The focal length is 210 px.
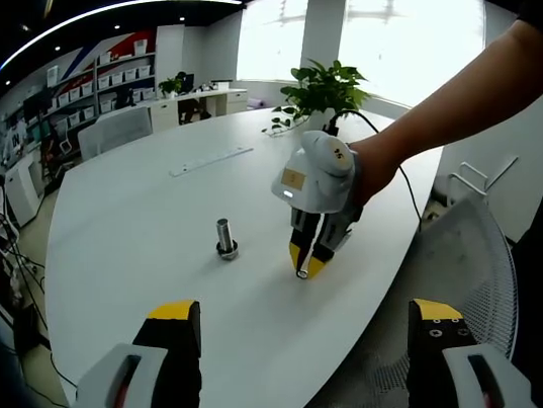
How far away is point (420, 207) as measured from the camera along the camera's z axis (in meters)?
0.460

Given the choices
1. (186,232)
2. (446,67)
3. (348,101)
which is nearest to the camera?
(186,232)

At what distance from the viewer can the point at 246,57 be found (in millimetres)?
3569

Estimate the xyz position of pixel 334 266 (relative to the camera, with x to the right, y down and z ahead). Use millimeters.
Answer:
(96, 98, 313)

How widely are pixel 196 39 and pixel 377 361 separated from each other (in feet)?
20.365

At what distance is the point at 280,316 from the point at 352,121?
1324 mm

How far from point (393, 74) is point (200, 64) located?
15.456ft

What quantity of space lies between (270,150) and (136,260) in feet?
1.832

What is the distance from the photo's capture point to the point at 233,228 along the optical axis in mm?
386

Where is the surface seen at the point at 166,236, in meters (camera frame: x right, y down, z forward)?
(-0.198, 0.058, 0.364)

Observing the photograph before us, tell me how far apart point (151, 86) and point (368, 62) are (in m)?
4.447

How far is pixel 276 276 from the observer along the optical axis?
0.979 ft

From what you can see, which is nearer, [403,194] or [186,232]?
[186,232]

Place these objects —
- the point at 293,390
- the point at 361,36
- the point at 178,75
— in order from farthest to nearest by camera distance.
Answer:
1. the point at 178,75
2. the point at 361,36
3. the point at 293,390

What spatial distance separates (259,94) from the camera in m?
3.663

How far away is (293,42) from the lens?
8.986 feet

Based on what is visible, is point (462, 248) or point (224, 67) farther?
point (224, 67)

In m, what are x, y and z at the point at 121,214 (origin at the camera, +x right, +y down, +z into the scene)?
(-0.355, 0.020, 0.414)

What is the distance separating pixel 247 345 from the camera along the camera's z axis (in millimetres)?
211

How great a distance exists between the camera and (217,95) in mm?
3112

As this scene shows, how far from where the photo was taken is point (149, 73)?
3641 mm

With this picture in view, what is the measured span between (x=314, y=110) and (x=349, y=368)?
93.8cm

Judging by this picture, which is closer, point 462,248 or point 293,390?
point 293,390
